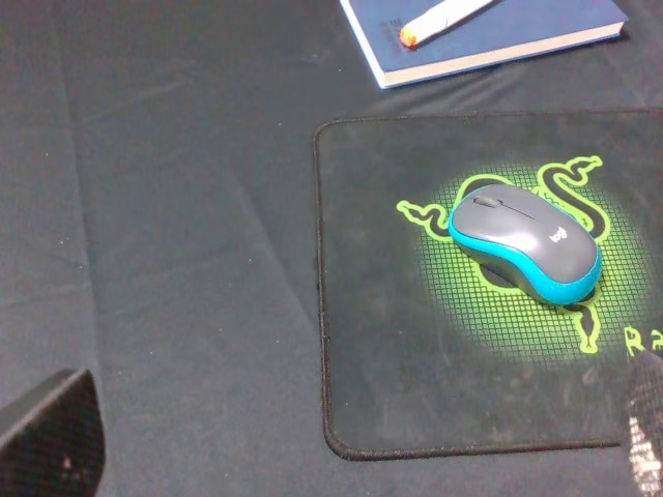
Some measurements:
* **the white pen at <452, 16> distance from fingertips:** 43.5 centimeters
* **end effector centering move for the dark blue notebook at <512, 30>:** 13.7 centimeters right, 4.1 centimeters up
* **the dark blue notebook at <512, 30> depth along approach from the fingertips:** 42.5 centimeters
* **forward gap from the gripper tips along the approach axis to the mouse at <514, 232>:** 24.0 centimeters
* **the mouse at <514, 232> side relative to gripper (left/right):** right
